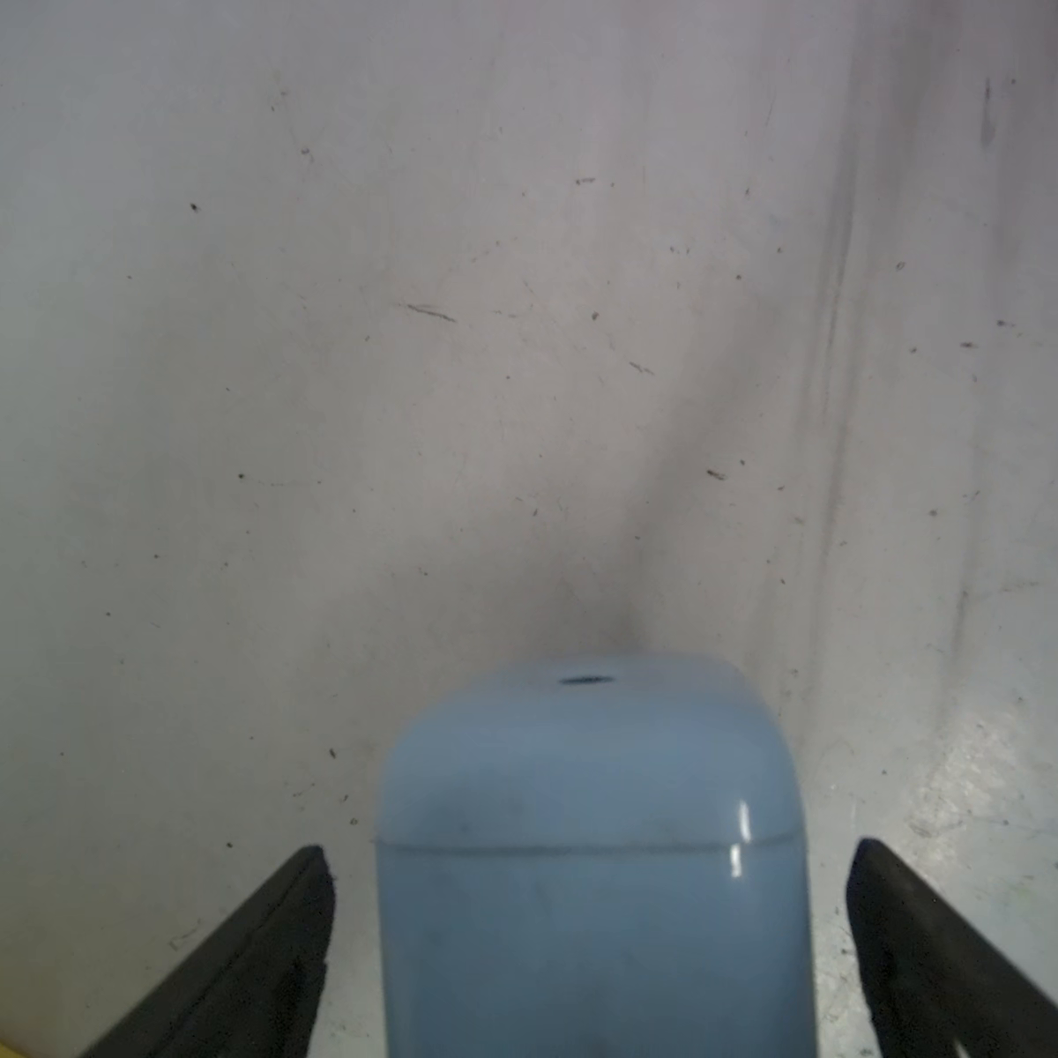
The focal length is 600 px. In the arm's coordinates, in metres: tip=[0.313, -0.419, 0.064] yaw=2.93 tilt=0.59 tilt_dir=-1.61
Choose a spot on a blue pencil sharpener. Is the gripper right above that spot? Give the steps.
Blue pencil sharpener: pixel (587, 762)
Spot straight below the gripper: (567, 868)
Offset right in the picture ≈ 0.006 m
Offset up in the picture ≈ 0.024 m
Picture right, in the arm's axes = (cos(yaw), sin(yaw)) = (cos(2.93), sin(2.93)) = (-0.978, 0.210)
Picture up, in the arm's axes = (-sin(yaw), cos(yaw)) = (-0.210, -0.978)
Move = offset right × picture right + offset up × picture up = 0.006 × (-0.978, 0.210) + 0.024 × (-0.210, -0.978) = (-0.011, -0.022) m
New position = tip + move = (0.313, -0.419) + (-0.011, -0.022) = (0.302, -0.441) m
Length of the move = √((-0.011)² + (-0.022)²) = 0.025 m
Lined up (within 0.02 m)? 0.025 ≥ 0.02, so no
